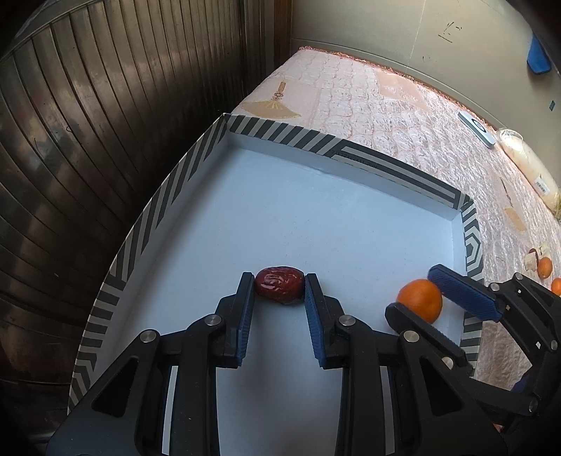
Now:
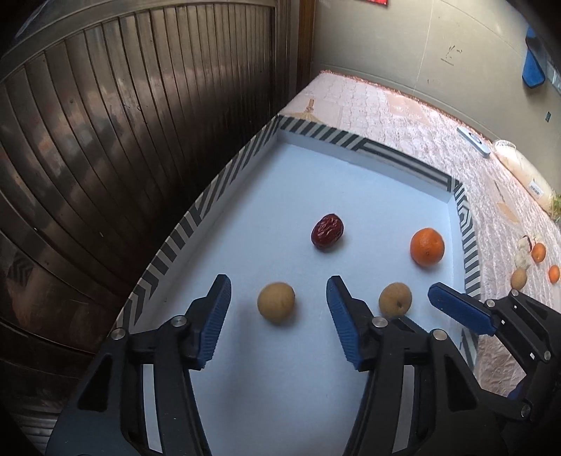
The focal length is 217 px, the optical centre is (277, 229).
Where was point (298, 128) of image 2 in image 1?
[251, 129]
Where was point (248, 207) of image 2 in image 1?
[184, 253]
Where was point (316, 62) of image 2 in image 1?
[295, 37]
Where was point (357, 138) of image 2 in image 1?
[332, 139]
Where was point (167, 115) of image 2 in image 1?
[107, 127]
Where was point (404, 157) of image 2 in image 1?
[396, 165]
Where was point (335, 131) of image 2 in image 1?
[300, 131]
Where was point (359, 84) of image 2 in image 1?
[344, 61]
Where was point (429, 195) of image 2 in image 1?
[429, 212]
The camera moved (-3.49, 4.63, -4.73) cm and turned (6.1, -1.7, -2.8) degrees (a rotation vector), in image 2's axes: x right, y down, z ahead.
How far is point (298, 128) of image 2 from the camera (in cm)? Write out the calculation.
In image 1: (251, 129)
Lens distortion: too large to triangulate
Depth by eye: about 21.5 cm
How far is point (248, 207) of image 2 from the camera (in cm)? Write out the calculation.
In image 1: (184, 253)
Lens distortion: too large to triangulate
Depth by eye: about 18.3 cm
